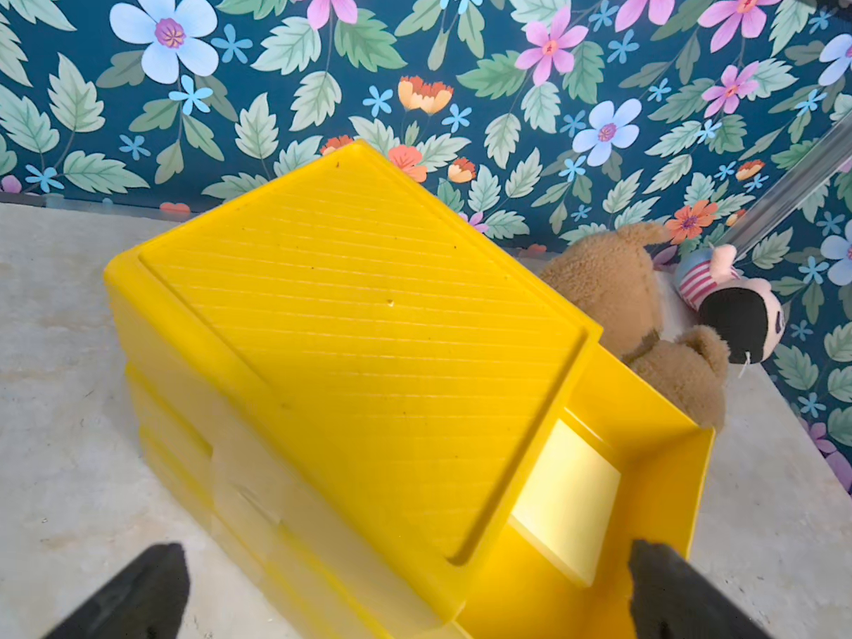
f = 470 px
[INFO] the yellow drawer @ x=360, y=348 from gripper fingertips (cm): 14
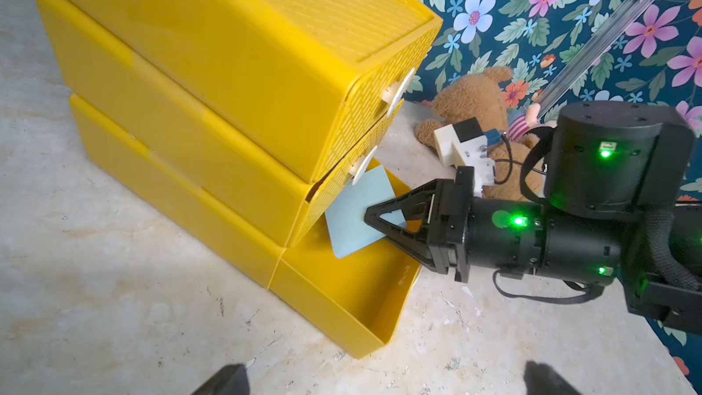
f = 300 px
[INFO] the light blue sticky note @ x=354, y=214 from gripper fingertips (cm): 20
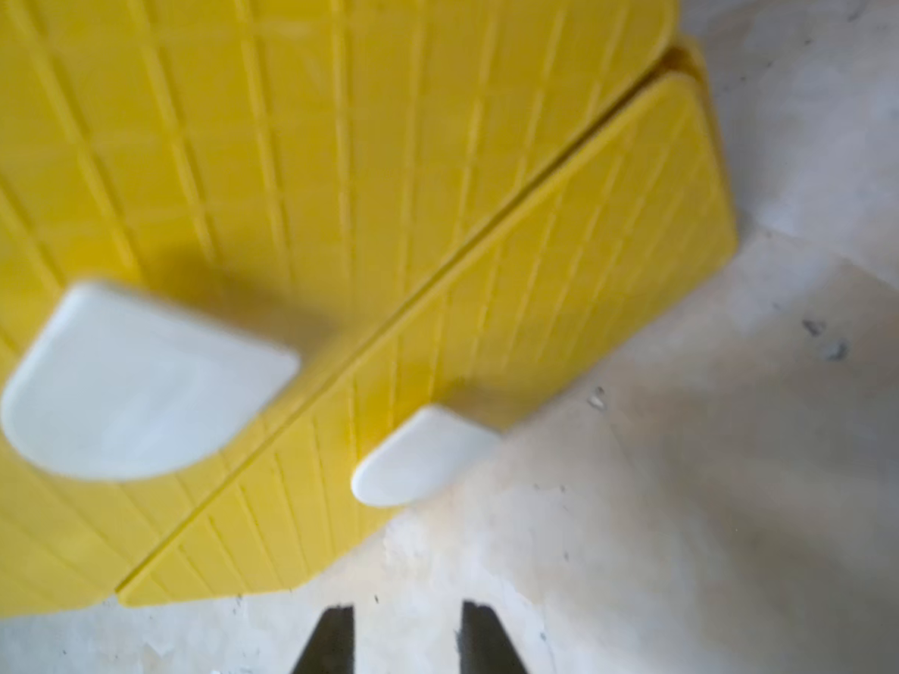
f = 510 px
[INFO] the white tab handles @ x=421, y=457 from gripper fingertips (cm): 4
